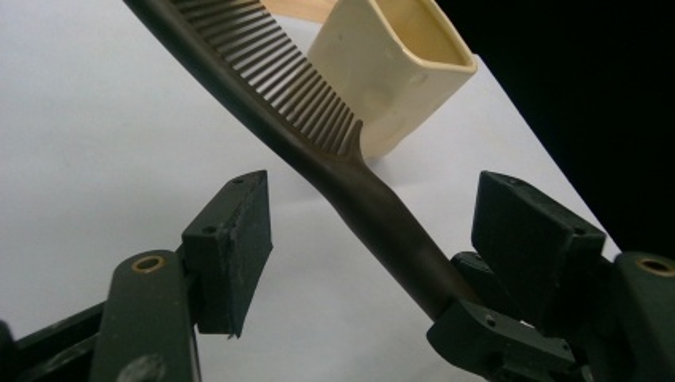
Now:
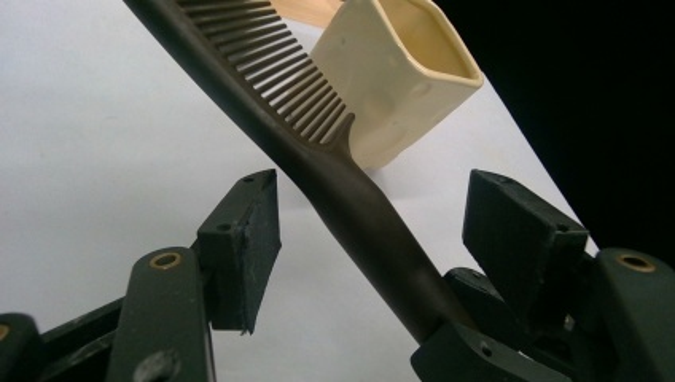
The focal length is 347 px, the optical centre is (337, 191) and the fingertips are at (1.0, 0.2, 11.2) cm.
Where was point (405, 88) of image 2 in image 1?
[402, 79]
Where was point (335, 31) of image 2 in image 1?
[331, 27]
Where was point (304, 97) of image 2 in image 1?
[308, 100]
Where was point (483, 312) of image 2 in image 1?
[485, 285]
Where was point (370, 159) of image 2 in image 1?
[372, 149]
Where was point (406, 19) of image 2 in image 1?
[400, 11]
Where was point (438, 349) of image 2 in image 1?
[450, 324]
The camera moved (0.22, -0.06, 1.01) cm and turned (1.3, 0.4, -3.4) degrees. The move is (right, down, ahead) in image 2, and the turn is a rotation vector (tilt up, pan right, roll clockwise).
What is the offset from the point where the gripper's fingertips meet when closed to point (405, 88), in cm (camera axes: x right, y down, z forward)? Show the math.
In image 1: (402, 79)
Lens distortion: small
Without the rotation = (402, 79) rotated by (-1.3, -0.4, 3.4) degrees = (405, 92)
Parallax in y = 92 - 88 = 4 px, too small to triangulate
Depth by eye: about 18.8 cm
Right of the camera = (x - centre x) * depth / focal length = (405 - 337) * 18.8 / 347 = 3.7 cm
Down from the camera = (y - centre y) * depth / focal length = (88 - 191) * 18.8 / 347 = -5.6 cm
From the fingertips = (right, down, depth) - fingertips = (3.7, -5.6, 18.8) - (1.0, 0.2, 11.2) = (2.7, -5.8, 7.6) cm
Between the fingers? no
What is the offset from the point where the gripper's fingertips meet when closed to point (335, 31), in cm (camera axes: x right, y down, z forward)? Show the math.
In image 1: (331, 27)
Lens distortion: small
Without the rotation = (331, 27) rotated by (-1.3, -0.4, 3.4) degrees = (338, 36)
Parallax in y = 36 - 31 = 5 px, too small to triangulate
Depth by eye: about 21.5 cm
Right of the camera = (x - centre x) * depth / focal length = (335 - 337) * 21.5 / 347 = -0.1 cm
Down from the camera = (y - centre y) * depth / focal length = (31 - 191) * 21.5 / 347 = -9.9 cm
From the fingertips = (right, down, depth) - fingertips = (-0.1, -9.9, 21.5) - (1.0, 0.2, 11.2) = (-1.1, -10.1, 10.3) cm
Between the fingers? no
